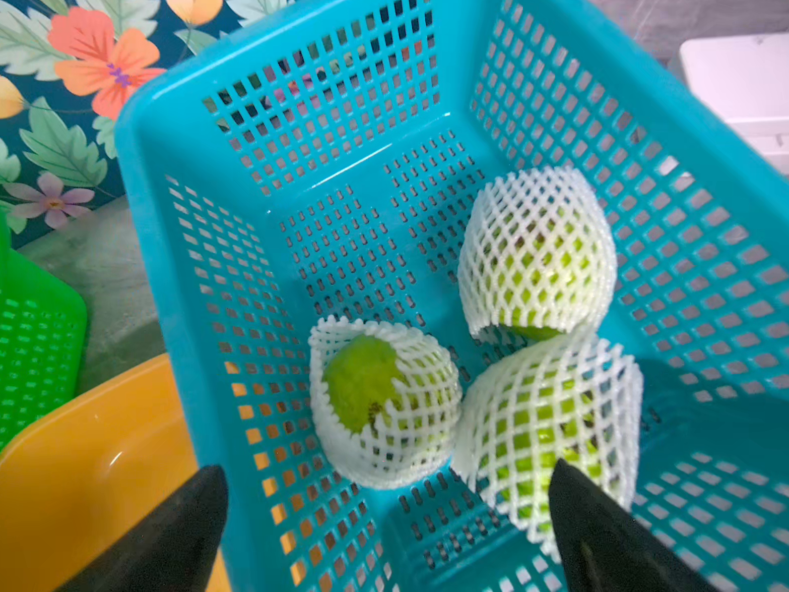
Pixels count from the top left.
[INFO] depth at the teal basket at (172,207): 7.3 in
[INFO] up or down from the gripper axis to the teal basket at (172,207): up
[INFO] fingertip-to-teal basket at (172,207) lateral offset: left by 4.8 in
